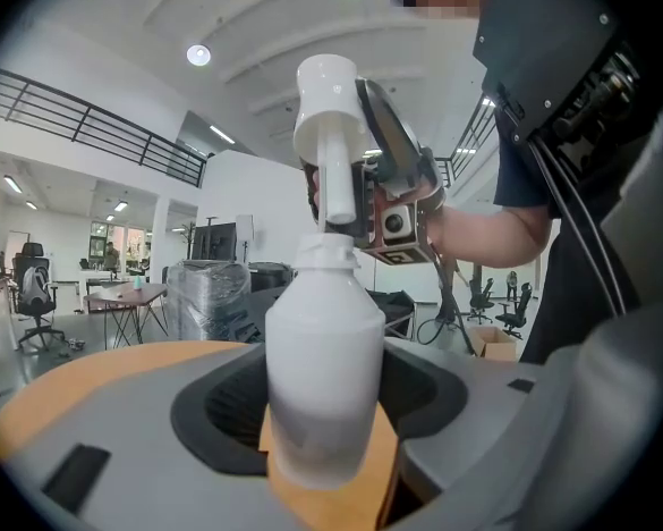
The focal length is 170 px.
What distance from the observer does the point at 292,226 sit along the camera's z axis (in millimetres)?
3359

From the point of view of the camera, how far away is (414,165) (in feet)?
0.514

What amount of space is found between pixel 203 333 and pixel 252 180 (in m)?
3.718

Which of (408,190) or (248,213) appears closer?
(408,190)

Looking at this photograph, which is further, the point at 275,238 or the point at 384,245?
the point at 275,238

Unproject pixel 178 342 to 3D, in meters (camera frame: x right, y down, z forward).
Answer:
(-0.870, 0.462, 0.735)

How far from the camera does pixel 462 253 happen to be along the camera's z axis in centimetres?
24.8

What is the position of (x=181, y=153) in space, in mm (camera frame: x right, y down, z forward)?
(-4777, -3546, 3663)

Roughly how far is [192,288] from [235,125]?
7235 mm

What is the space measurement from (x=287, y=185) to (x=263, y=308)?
3.052 meters

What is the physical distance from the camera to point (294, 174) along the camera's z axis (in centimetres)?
339.1

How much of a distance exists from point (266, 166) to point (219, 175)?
1810mm

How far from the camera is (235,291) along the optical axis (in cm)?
159.7

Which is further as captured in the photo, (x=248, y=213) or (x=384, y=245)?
(x=248, y=213)

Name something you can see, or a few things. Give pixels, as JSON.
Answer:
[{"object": "white spray bottle", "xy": [323, 367]}]

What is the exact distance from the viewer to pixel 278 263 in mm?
2672

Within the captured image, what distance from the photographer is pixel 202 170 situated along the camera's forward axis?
439.0 centimetres

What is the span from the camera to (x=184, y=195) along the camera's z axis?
381.3 cm
